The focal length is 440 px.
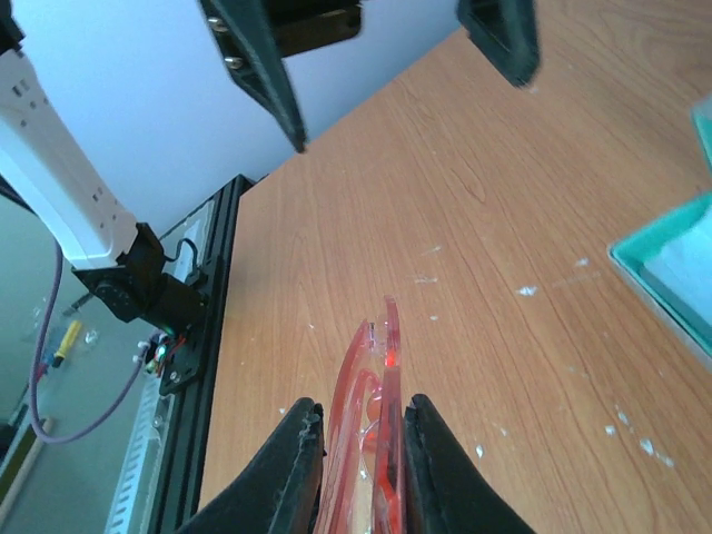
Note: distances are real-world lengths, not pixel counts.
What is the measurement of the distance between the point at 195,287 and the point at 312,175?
0.222m

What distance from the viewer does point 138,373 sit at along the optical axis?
21.97 inches

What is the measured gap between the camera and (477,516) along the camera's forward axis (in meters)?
0.051

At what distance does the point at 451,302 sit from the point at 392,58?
477 millimetres

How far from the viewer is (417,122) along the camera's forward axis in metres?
0.502

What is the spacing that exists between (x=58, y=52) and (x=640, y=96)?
711 millimetres

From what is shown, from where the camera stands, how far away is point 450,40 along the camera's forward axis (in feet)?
1.861

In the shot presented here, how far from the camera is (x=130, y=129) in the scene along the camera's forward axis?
0.691 metres

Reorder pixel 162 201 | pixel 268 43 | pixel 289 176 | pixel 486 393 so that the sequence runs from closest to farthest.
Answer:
pixel 268 43
pixel 486 393
pixel 289 176
pixel 162 201

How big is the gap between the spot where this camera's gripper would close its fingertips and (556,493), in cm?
18.0

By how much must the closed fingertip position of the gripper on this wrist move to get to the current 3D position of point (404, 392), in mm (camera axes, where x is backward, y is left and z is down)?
(-215, -33, 58)

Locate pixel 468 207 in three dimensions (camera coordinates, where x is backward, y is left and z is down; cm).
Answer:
(-37.3, -9.7, -4.9)

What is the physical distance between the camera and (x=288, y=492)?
57mm

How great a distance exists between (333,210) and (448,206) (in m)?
0.161

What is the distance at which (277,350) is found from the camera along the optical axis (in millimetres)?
427

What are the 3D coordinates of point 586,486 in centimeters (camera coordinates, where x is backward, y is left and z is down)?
(-21.3, -11.5, 11.0)

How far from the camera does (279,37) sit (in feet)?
0.679

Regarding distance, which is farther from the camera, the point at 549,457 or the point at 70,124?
the point at 70,124

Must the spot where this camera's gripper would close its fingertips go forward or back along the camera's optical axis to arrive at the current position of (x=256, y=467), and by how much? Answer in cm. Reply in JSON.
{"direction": "back", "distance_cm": 3.4}

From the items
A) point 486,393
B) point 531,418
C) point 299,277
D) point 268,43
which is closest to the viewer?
point 268,43

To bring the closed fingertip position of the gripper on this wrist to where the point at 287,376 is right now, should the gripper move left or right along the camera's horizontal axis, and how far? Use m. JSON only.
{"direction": "left", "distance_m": 0.063}

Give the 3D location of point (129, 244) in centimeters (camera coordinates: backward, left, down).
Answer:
(-45.0, 23.5, -2.2)

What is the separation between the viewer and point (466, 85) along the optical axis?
0.483m

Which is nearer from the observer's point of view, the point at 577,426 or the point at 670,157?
the point at 577,426

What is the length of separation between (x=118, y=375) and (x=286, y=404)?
14.34 inches

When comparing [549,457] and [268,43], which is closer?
[268,43]

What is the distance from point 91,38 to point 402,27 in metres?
0.436
